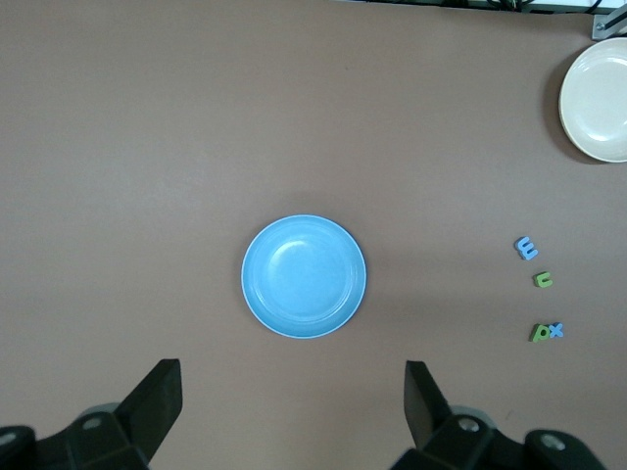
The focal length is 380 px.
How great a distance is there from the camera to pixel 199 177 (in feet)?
2.025

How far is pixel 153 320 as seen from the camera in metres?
0.625

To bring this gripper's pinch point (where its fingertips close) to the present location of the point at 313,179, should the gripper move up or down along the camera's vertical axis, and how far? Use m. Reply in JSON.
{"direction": "up", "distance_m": 0.160}

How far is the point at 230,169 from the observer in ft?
2.031

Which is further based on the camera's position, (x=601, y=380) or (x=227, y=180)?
(x=601, y=380)

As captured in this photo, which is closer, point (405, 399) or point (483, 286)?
point (405, 399)

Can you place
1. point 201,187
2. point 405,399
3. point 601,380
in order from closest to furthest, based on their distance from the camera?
1. point 405,399
2. point 201,187
3. point 601,380

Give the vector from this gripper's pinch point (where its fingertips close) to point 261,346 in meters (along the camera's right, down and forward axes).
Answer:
(-0.083, 0.117, 0.471)

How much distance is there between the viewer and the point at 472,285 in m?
0.648

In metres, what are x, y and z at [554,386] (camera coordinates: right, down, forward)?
(0.421, 0.260, 0.664)

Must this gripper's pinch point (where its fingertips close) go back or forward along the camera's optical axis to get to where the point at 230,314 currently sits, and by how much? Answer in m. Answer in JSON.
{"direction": "forward", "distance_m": 0.466}

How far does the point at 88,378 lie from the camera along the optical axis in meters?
0.625

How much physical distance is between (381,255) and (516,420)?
38.2 centimetres

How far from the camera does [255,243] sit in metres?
0.605

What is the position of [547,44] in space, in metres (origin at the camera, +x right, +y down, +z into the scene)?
(0.388, -0.328, 0.634)

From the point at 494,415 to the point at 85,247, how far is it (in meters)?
0.750

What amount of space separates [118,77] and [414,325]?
63.5cm

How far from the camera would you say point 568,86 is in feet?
2.037

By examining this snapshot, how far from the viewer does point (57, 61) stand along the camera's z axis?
59.8cm

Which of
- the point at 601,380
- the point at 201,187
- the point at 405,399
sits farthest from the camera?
the point at 601,380

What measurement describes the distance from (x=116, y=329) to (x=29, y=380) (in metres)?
0.164

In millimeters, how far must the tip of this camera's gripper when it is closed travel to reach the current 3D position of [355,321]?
489

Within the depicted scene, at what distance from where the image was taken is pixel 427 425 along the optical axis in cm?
11.8

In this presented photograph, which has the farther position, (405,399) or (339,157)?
(339,157)

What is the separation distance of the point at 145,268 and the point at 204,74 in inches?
12.97

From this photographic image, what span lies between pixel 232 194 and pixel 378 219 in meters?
0.244

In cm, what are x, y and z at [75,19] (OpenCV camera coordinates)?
(-38.1, -34.9, 59.6)
